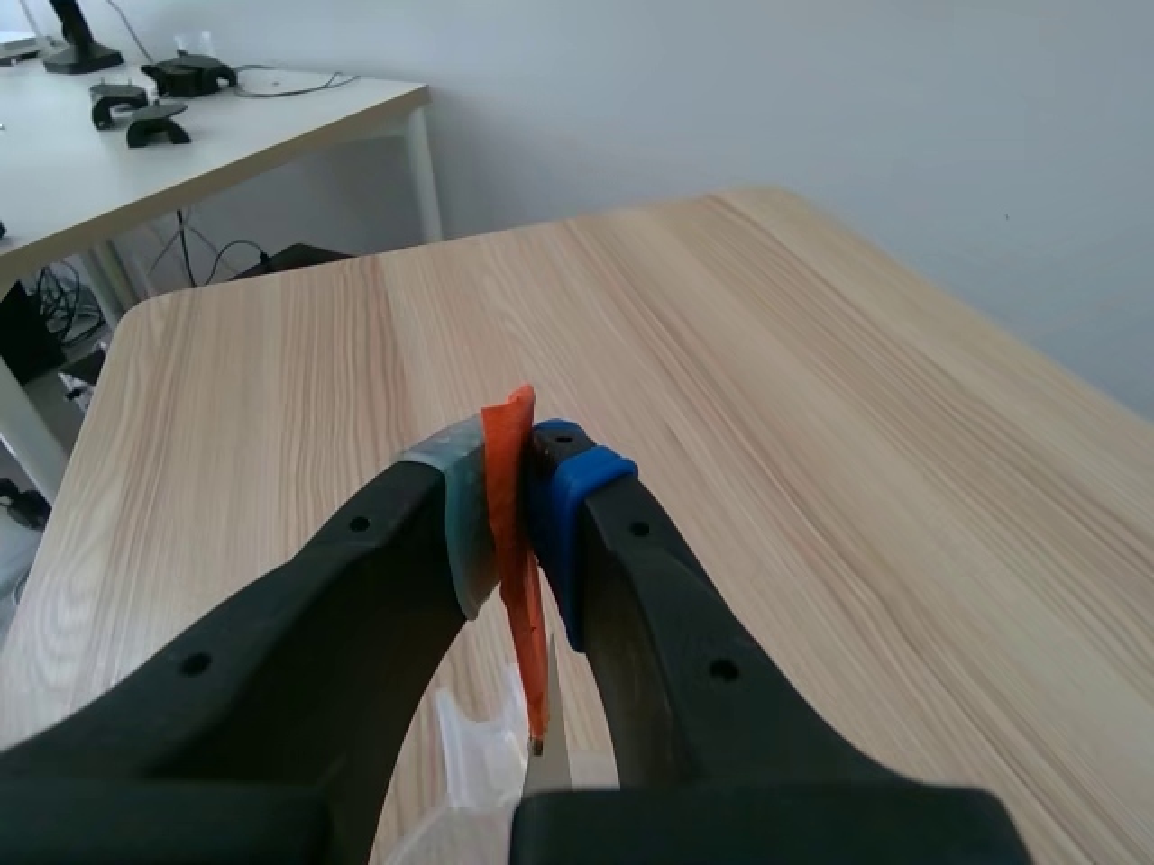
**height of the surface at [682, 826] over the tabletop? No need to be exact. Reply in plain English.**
It's 0.23 m up.

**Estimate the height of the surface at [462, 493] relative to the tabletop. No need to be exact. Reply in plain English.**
Its height is 0.20 m.

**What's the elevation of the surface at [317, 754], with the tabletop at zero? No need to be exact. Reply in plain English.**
It's 0.20 m up.

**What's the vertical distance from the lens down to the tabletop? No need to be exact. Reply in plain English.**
The camera is at 0.28 m.

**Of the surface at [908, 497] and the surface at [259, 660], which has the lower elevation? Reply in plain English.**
It's the surface at [908, 497].

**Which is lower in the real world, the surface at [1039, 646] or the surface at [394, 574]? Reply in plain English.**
The surface at [1039, 646] is lower.

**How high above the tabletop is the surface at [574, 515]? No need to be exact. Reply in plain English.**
It's 0.20 m up.

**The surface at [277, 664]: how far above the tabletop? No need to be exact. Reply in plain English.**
Its height is 0.22 m.

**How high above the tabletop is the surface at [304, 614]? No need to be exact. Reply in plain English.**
It's 0.22 m up.

